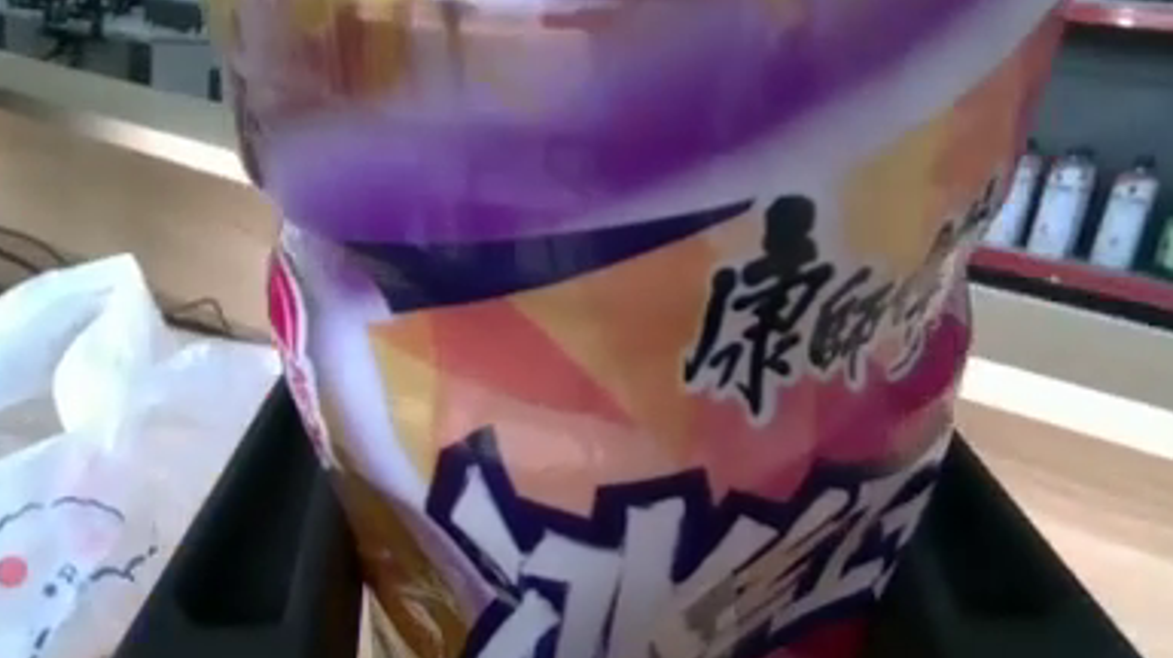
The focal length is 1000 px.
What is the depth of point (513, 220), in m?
0.061
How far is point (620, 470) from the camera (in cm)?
7.1
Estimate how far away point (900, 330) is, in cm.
7.0
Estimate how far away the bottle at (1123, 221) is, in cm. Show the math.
Actual span ≈ 19.1 cm
Edges: (1108, 267), (1145, 158)
Span in pixels = √((1145 - 1108)² + (267 - 158)²) = 115 px
Depth = focal length × actual span / span in pixels = 1000 × 19.1 / 115 = 166.1 cm
